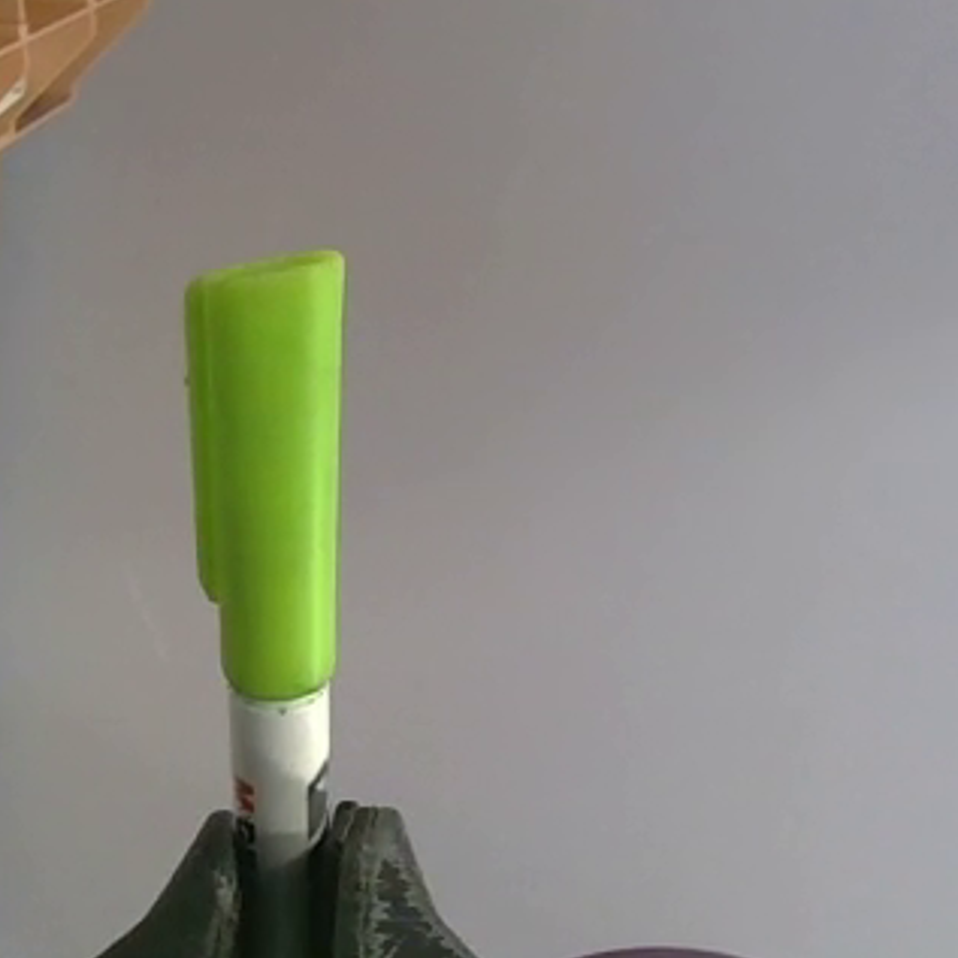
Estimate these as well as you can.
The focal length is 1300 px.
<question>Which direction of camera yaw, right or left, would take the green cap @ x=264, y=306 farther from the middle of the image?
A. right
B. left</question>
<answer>A</answer>
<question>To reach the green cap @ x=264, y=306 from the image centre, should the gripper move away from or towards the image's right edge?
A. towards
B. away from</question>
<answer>B</answer>
